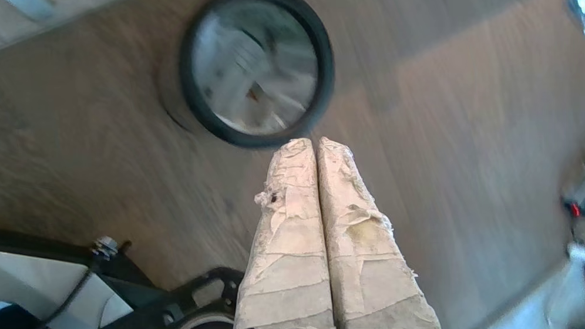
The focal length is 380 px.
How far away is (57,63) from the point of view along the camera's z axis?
2.269 ft

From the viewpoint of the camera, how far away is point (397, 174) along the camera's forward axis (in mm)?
979

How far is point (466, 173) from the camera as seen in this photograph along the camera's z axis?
1.056 meters

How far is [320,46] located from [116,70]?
0.434 metres

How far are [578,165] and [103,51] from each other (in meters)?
1.396

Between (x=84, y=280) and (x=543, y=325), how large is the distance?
4.531 feet

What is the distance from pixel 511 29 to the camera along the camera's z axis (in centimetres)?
105.4

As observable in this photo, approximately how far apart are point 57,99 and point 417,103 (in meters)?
0.809

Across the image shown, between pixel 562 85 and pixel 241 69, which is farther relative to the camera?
pixel 562 85

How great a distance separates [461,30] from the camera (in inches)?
39.19

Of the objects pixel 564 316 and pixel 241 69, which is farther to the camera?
pixel 564 316

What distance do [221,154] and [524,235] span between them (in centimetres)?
95.9

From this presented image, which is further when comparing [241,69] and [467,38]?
[467,38]

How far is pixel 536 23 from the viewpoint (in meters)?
1.085

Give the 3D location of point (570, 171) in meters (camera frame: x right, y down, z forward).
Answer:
(0.877, 0.024, 1.209)

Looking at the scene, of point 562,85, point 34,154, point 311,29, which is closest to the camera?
point 311,29

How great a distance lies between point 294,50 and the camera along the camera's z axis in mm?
572

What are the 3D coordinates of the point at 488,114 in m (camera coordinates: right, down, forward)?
(0.543, -0.137, 1.061)

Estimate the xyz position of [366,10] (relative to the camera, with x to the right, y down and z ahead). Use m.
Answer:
(0.173, -0.362, 0.899)

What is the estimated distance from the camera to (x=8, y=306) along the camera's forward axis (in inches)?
19.53

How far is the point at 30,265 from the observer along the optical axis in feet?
1.629

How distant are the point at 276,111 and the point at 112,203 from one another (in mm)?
425

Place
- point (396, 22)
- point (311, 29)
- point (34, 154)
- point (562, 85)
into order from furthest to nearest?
point (562, 85) > point (396, 22) > point (34, 154) > point (311, 29)
